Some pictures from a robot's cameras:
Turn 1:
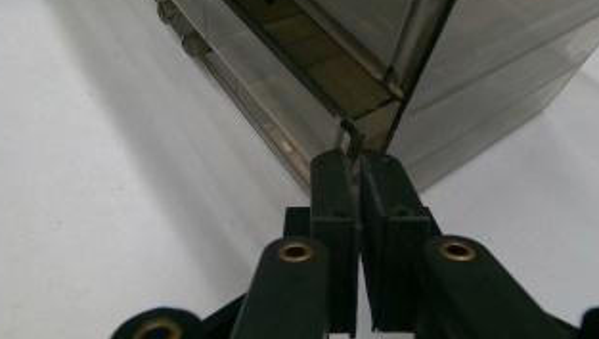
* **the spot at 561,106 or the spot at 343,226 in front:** spot at 343,226
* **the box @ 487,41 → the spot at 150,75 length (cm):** 15.0
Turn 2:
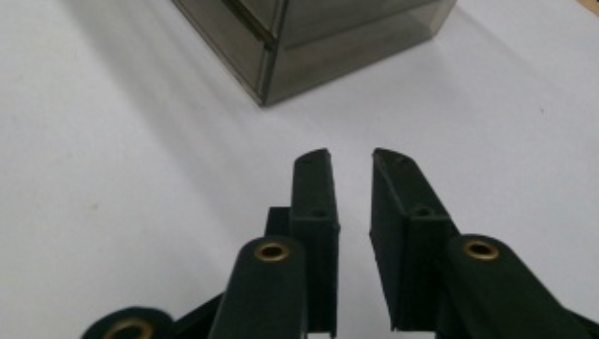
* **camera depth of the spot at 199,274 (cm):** 14.9
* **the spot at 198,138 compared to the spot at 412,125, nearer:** spot at 198,138
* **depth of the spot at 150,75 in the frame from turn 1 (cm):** 19.2
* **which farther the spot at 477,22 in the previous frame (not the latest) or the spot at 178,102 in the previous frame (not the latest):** spot at 178,102 in the previous frame (not the latest)
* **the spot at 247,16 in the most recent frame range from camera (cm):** 17.0
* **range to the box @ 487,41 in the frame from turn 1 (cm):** 9.4
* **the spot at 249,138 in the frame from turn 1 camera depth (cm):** 17.7
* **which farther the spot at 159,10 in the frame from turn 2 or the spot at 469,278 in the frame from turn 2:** spot at 159,10 in the frame from turn 2
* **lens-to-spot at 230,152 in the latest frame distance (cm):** 17.8
